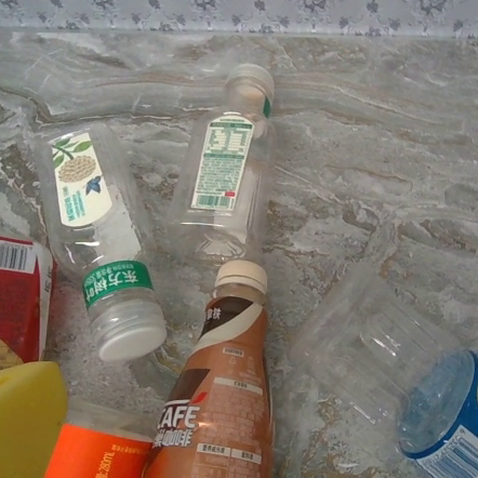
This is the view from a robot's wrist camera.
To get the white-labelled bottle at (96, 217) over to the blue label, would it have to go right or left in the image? right
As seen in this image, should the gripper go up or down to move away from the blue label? up
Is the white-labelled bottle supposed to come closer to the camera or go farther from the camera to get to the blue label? closer
